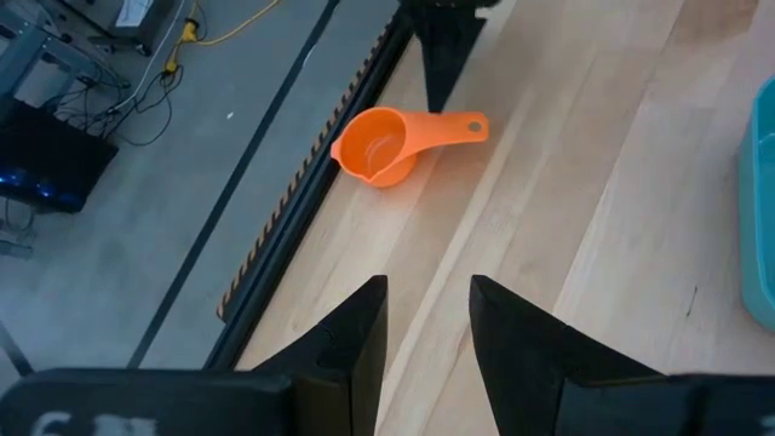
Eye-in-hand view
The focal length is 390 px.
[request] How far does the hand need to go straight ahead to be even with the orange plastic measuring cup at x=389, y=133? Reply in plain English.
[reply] Roughly 11.6 inches.
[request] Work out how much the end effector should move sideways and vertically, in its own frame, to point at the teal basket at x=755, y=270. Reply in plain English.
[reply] Move 7.3 inches right and 1.6 inches down.
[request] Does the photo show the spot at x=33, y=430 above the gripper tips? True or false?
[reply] False.
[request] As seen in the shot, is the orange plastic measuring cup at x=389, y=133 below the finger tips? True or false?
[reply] False.
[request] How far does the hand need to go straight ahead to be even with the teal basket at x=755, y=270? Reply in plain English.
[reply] Roughly 3.6 inches.
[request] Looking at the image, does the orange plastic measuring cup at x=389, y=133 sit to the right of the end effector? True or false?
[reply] false
